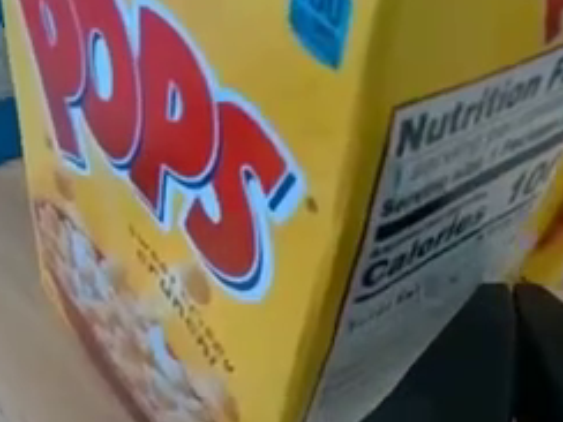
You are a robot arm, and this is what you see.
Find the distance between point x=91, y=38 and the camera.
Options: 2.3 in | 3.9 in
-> 3.9 in
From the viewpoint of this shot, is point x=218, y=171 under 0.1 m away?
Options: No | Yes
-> Yes
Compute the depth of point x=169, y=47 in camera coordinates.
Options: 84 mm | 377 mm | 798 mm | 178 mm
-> 84 mm
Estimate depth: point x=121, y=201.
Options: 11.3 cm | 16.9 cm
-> 11.3 cm
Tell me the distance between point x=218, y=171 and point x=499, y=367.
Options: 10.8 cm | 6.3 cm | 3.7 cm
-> 3.7 cm
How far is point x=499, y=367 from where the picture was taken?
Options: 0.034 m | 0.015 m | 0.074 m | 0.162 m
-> 0.074 m
